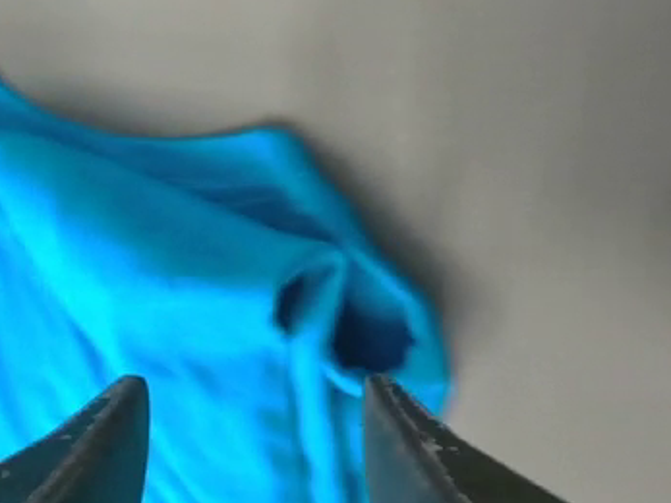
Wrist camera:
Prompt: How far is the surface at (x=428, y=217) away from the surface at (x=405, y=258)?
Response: It's about 1.5cm.

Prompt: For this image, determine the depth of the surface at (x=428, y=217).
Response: Maybe 19.3cm.

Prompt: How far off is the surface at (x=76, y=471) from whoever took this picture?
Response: About 9.0cm.

